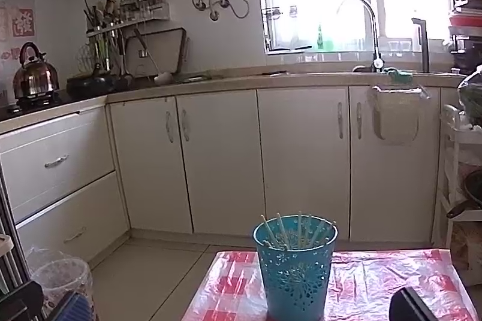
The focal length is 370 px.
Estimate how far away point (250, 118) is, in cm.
153.7
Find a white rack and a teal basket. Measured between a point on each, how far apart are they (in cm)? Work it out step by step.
White rack: at (451, 138), depth ≈ 113.8 cm
Teal basket: at (295, 278), depth ≈ 56.0 cm
Offset in the image plane ≈ 73.3 cm
Depth offset = 113.8 − 56.0 = 57.8 cm
Total distance = √(offset in the image plane² + depth offset²) = √(73.3² + 57.8²) = 93.3 cm
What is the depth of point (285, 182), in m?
1.590
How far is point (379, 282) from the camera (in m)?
0.687
